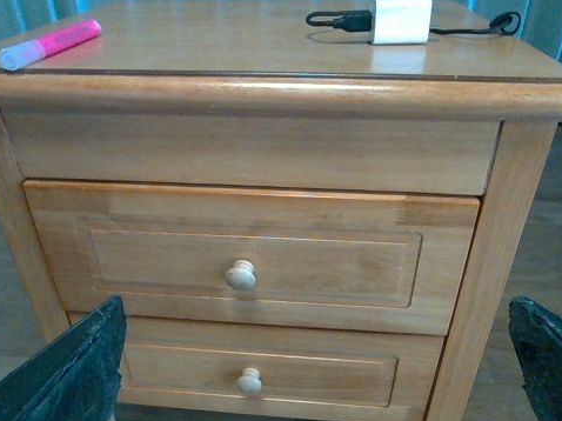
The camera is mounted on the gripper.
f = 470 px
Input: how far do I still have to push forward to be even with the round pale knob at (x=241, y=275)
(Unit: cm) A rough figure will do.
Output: 23 centimetres along the approach axis.
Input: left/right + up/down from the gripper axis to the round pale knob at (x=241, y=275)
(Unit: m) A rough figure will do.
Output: You'd move 0.03 metres left and 0.18 metres down.
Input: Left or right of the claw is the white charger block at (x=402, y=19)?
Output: right
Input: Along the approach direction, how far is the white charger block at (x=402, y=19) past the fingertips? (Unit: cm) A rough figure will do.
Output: Around 32 centimetres to go.
